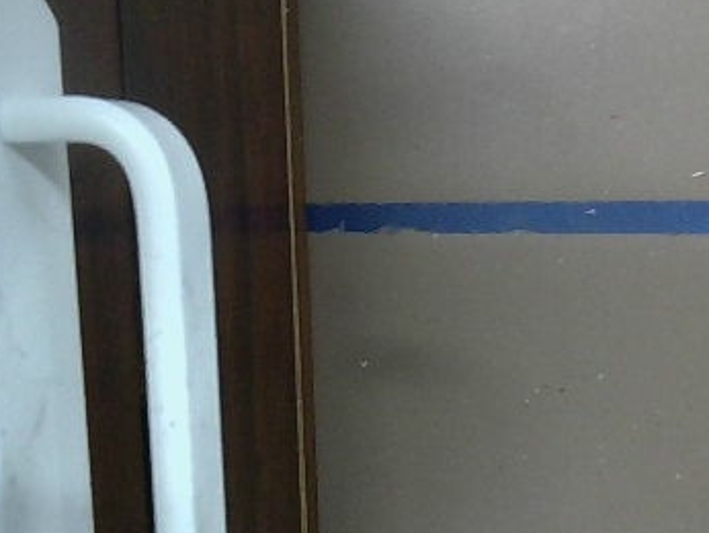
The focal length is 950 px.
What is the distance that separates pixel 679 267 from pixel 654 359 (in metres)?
0.028

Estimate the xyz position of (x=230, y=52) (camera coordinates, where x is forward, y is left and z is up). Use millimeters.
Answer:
(255, 33, 57)

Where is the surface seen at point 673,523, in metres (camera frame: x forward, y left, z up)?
(0.291, -0.096, -0.078)

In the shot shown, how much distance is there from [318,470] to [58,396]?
168 millimetres

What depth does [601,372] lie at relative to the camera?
293 millimetres

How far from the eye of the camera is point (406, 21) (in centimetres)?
29.9

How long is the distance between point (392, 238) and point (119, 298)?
13.3 cm

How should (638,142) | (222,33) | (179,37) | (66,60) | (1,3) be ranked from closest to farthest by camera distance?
(1,3) < (66,60) < (179,37) < (222,33) < (638,142)

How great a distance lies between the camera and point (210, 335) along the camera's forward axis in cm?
15.6

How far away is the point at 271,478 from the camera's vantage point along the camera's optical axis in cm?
28.3

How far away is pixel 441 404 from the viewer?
308 millimetres

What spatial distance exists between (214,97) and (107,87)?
0.175 feet

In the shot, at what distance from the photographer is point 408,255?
30.6 centimetres

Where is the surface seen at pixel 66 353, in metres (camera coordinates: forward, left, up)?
(0.167, 0.051, -0.016)

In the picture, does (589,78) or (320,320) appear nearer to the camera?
(589,78)

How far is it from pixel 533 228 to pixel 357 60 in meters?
0.077

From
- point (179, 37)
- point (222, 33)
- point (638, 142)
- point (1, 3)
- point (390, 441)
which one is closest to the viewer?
point (1, 3)

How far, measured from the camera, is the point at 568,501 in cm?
29.9

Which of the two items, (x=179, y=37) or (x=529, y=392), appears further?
(x=529, y=392)

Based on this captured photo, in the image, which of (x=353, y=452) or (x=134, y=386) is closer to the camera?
(x=134, y=386)

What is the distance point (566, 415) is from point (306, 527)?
91mm

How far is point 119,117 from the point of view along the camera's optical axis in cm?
14.7

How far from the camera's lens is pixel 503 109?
294mm
